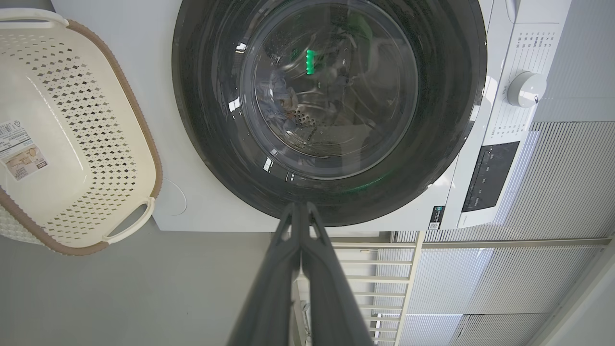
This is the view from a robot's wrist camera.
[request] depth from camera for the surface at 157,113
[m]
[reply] 0.423 m
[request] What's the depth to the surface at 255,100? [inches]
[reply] 16.5 in
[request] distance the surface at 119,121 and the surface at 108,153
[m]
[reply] 0.071 m
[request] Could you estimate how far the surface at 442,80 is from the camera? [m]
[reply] 0.332 m
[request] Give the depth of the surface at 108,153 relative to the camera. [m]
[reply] 0.419 m
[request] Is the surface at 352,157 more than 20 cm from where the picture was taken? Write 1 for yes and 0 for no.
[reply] 1
